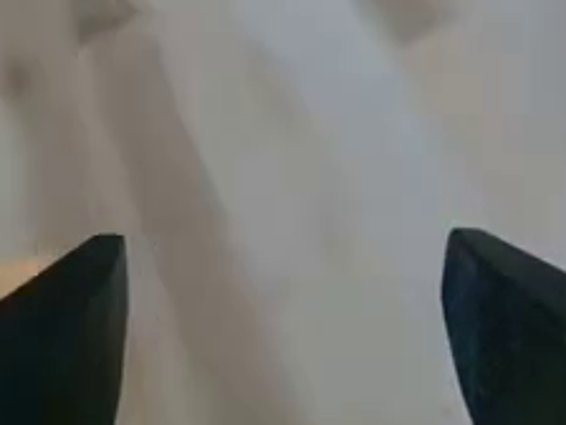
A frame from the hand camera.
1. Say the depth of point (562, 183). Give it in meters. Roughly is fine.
Approximately 0.31 meters.
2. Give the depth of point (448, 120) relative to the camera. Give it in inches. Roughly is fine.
Estimated at 13 inches.
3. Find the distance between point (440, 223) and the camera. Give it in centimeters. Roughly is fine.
I'd estimate 32 centimeters.
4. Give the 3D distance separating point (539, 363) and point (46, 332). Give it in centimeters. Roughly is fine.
Just about 5 centimeters.
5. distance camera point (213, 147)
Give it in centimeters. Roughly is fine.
Looks like 36 centimeters.
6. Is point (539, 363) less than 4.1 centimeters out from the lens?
No.
